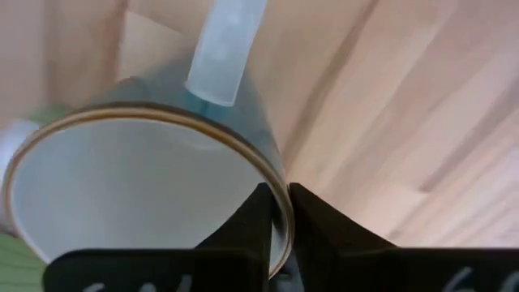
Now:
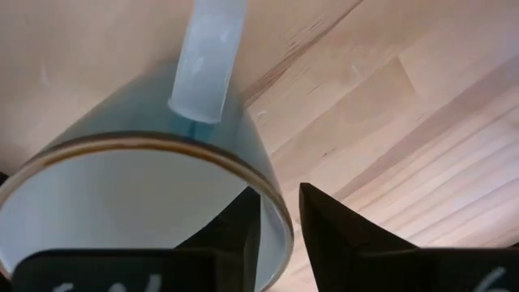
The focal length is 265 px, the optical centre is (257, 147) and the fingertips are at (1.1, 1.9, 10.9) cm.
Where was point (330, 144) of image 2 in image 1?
[432, 97]
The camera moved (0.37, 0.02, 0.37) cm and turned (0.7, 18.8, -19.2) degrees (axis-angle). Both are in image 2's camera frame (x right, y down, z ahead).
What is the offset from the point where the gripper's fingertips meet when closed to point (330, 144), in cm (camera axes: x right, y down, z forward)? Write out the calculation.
In image 1: (432, 97)
Lens distortion: small
Without the rotation = (432, 97) rotated by (-0.7, -18.8, 19.2) degrees = (332, 146)
Disparity in x = 332 - 330 = 2 px, too small to triangulate
Estimated depth: about 21.9 cm
Right of the camera = (x - centre x) * depth / focal length = (330 - 257) * 21.9 / 265 = 6.0 cm
Down from the camera = (y - centre y) * depth / focal length = (144 - 147) * 21.9 / 265 = -0.2 cm
Offset = (right, down, depth) - fingertips = (6.0, -0.2, 21.9) - (1.1, 1.9, 10.9) = (4.9, -2.1, 11.0) cm
Between the fingers? no
